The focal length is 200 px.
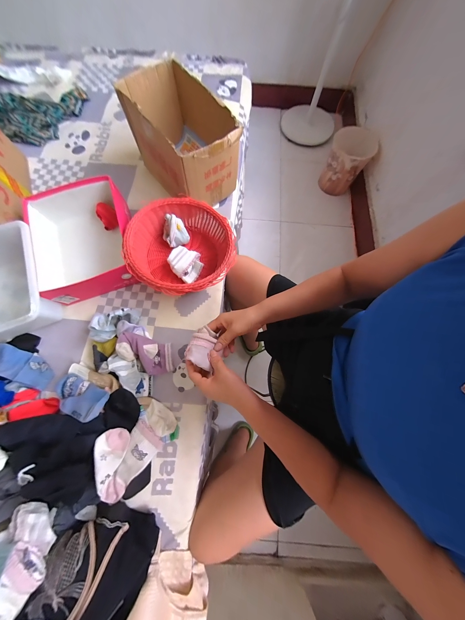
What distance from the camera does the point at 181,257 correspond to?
1.829 feet

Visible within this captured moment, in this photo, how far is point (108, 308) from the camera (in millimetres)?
579

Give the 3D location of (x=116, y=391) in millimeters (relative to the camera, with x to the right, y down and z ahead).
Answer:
(-268, 189, 468)

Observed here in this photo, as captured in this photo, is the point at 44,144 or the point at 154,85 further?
the point at 44,144

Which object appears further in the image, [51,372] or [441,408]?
[51,372]

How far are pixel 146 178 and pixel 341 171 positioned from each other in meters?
1.014

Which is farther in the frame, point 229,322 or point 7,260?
point 7,260

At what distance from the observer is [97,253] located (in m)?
0.638

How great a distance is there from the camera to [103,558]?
0.370 meters

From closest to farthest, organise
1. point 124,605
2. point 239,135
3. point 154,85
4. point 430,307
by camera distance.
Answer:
point 430,307, point 124,605, point 239,135, point 154,85

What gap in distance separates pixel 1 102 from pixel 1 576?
1.349 metres

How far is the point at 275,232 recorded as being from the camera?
46.21 inches

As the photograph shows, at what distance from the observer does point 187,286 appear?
495mm

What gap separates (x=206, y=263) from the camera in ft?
2.016

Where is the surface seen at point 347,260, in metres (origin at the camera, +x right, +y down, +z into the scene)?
(0.658, -0.285, 1.157)

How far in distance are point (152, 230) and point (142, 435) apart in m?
0.535

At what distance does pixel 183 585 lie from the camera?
0.404 meters

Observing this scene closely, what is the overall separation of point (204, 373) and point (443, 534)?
33.5 centimetres

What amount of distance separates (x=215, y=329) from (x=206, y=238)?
331 millimetres

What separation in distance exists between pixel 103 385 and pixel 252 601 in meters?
0.750

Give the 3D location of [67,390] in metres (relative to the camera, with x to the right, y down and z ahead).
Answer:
(-0.396, 0.194, 0.485)

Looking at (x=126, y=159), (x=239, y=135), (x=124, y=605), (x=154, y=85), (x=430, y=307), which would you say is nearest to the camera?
(x=430, y=307)

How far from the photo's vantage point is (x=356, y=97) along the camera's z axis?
4.816 ft
